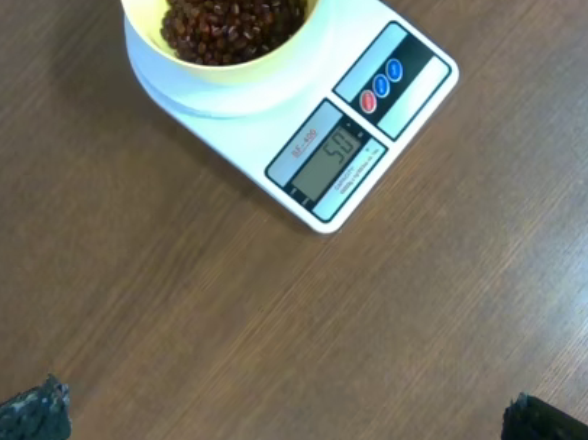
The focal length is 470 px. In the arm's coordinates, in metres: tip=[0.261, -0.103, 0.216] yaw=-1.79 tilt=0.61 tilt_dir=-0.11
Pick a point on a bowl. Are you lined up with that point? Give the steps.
Bowl: pixel (287, 55)
Spot straight below the gripper: (316, 351)
Error right in the picture ≈ -0.017 m
Error up in the picture ≈ 0.177 m
Picture right, in the arm's axes = (cos(yaw), sin(yaw)) = (cos(-1.79), sin(-1.79)) = (-0.217, -0.976)
Picture up, in the arm's axes = (-sin(yaw), cos(yaw)) = (0.976, -0.217)
Move = error right · picture right + error up · picture up = -0.017 · (-0.217, -0.976) + 0.177 · (0.976, -0.217) = (0.176, -0.022) m
Goal = tip + move = (0.261, -0.103) + (0.176, -0.022) = (0.437, -0.125) m
Length of the move = √(0.176² + (-0.022)²) = 0.177 m
Lined up (within 0.02 m)? 0.177 ≥ 0.02, so no
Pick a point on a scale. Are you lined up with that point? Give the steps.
Scale: pixel (313, 128)
Spot straight below the gripper: (316, 351)
Error right in the picture ≈ -0.002 m
Error up in the picture ≈ 0.149 m
Picture right, in the arm's axes = (cos(yaw), sin(yaw)) = (cos(-1.79), sin(-1.79)) = (-0.217, -0.976)
Picture up, in the arm's axes = (-sin(yaw), cos(yaw)) = (0.976, -0.217)
Move = error right · picture right + error up · picture up = -0.002 · (-0.217, -0.976) + 0.149 · (0.976, -0.217) = (0.146, -0.030) m
Goal = tip + move = (0.261, -0.103) + (0.146, -0.030) = (0.407, -0.133) m
Length of the move = √(0.146² + (-0.030)²) = 0.149 m
Lined up (within 0.02 m)? 0.149 ≥ 0.02, so no
